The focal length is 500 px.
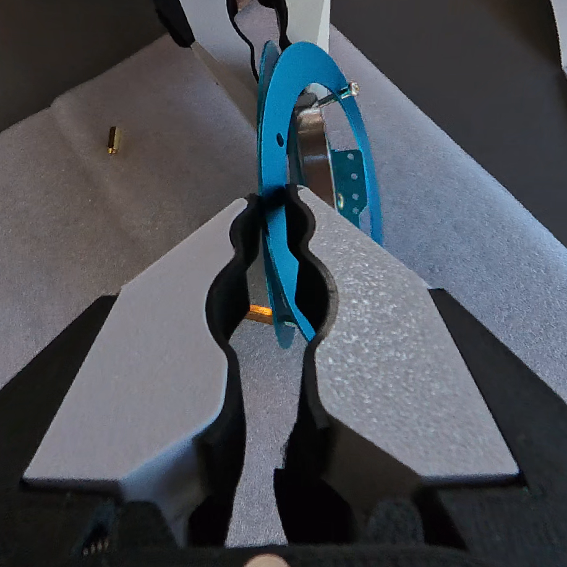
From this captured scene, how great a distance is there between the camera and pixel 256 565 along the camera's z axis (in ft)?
0.18

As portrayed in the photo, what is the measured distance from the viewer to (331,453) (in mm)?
73

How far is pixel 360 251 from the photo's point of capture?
107mm

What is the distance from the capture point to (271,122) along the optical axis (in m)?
0.15

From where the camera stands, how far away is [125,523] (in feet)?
0.20

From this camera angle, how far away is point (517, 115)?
0.27 meters

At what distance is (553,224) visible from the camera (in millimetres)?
251
